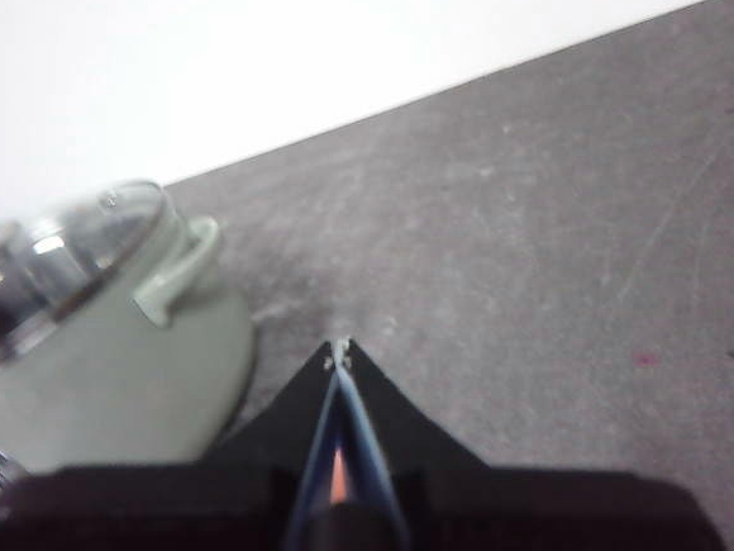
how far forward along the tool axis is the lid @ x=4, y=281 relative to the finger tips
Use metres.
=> 0.216 m.
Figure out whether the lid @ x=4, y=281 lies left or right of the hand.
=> Left.
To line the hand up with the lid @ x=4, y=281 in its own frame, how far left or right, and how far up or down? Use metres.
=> 0.212 m to the left / 0.081 m down.
